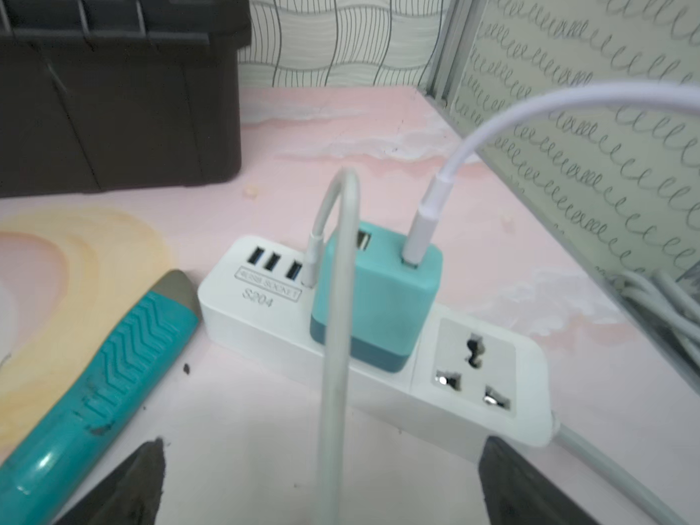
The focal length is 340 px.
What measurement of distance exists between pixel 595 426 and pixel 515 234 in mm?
144

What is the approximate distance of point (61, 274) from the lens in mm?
182

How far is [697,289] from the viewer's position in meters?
0.23

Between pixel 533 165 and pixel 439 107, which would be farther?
pixel 439 107

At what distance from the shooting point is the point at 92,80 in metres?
0.18

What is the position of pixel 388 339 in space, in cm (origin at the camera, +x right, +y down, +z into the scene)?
(1.4, 2.7, 12.9)

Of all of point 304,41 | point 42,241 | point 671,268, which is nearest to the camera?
point 42,241

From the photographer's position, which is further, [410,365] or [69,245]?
[69,245]

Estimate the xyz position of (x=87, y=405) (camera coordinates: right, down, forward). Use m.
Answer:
(-0.109, 0.055, 0.127)

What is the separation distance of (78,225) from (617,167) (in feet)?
1.27

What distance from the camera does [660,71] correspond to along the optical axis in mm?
240

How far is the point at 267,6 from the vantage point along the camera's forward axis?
358 millimetres

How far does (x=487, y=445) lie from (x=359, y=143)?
298mm

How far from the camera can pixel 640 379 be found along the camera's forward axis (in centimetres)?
20.6

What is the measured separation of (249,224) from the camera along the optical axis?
0.24 metres

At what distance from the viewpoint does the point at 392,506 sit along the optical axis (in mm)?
138

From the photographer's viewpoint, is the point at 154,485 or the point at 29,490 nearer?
the point at 154,485

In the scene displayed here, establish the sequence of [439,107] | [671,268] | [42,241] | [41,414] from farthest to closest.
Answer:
[439,107], [671,268], [42,241], [41,414]

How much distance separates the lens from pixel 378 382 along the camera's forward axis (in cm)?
14.4

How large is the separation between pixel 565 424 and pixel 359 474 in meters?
0.11

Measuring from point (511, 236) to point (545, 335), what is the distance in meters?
0.09

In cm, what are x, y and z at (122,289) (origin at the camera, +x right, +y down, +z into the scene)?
(-13.2, 1.5, 18.2)

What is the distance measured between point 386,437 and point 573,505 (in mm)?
93
